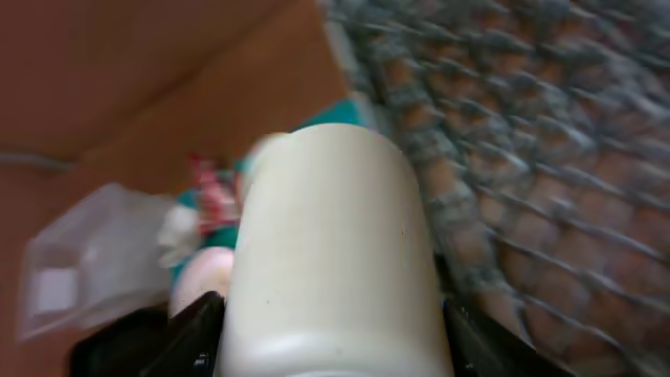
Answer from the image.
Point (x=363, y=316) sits 71 mm from the camera.
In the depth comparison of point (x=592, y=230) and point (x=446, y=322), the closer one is point (x=446, y=322).
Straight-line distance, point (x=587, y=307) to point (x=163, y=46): 701 mm.
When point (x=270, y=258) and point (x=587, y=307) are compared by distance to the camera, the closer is point (x=270, y=258).
